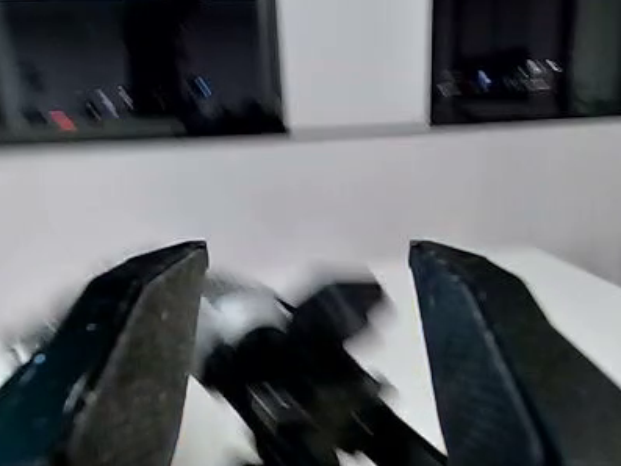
The photo places the surface at [177, 380] at a depth of 8 centimetres.
From where the picture was taken, the surface at [155, 288] is about 8 centimetres away.
Between the surface at [177, 424] and the surface at [119, 441], the lens is nearest to the surface at [119, 441].
In this image, the depth of the surface at [335, 390] is roughly 23 centimetres.
The camera sees the surface at [157, 444] at a depth of 7 centimetres.
distance from the surface at [155, 288] to the surface at [335, 390] is roughly 17 centimetres
